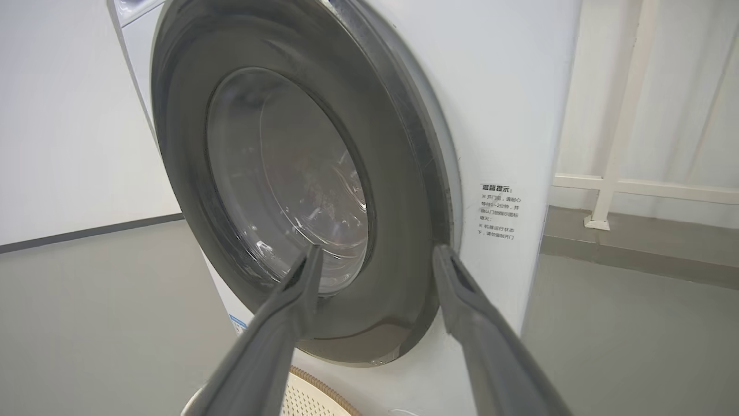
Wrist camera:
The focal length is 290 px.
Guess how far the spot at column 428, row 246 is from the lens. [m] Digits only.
0.209
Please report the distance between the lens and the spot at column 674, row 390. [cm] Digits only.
51.1
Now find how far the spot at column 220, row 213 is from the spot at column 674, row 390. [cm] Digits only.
90.5
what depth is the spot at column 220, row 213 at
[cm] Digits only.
43.9
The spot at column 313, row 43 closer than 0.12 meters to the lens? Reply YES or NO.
NO.
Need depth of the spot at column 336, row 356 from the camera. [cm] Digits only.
34.3
